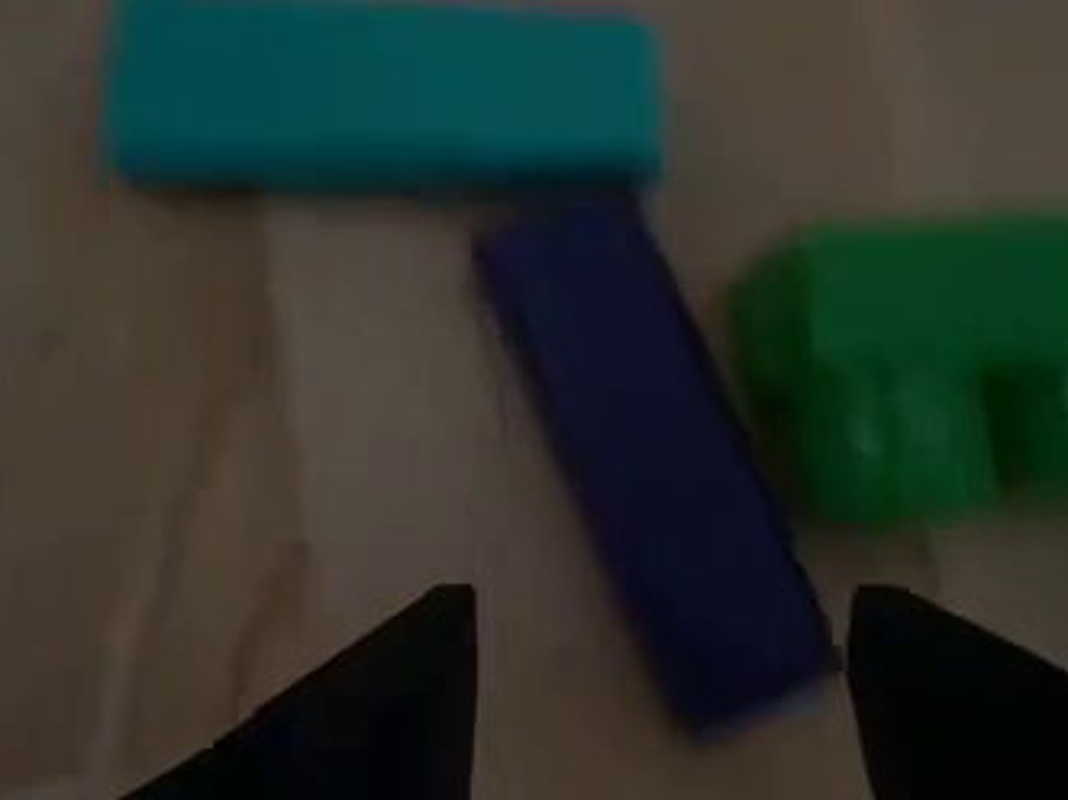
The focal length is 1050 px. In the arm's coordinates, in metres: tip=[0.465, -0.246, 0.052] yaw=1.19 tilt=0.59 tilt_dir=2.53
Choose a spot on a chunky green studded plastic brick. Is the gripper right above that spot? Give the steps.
Chunky green studded plastic brick: pixel (995, 366)
Spot straight below the gripper: (609, 659)
Offset right in the image ~ 0.047 m
Offset up in the image ~ 0.037 m
Image right, in the arm's axes = (cos(yaw), sin(yaw)) = (cos(1.19), sin(1.19)) = (0.372, 0.928)
Image up, in the arm's axes = (-sin(yaw), cos(yaw)) = (-0.928, 0.372)
Move = offset right * image right + offset up * image up = 0.047 * (0.372, 0.928) + 0.037 * (-0.928, 0.372) = (-0.017, 0.057) m
New position = tip + move = (0.465, -0.246) + (-0.017, 0.057) = (0.448, -0.189) m
Length of the move = sqrt((-0.017)**2 + 0.057**2) = 0.059 m
Lined up (within 0.02 m)? 0.059 >= 0.02, so no
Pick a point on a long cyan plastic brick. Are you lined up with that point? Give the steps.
Long cyan plastic brick: pixel (385, 91)
Spot straight below the gripper: (609, 659)
Offset right in the image ~ -0.035 m
Offset up in the image ~ 0.076 m
Image right, in the arm's axes = (cos(yaw), sin(yaw)) = (cos(1.19), sin(1.19)) = (0.372, 0.928)
Image up, in the arm's axes = (-sin(yaw), cos(yaw)) = (-0.928, 0.372)
Move = offset right * image right + offset up * image up = -0.035 * (0.372, 0.928) + 0.076 * (-0.928, 0.372) = (-0.084, -0.004) m
New position = tip + move = (0.465, -0.246) + (-0.084, -0.004) = (0.381, -0.250) m
Length of the move = sqrt((-0.084)**2 + (-0.004)**2) = 0.084 m
Lined up (within 0.02 m)? 0.084 >= 0.02, so no
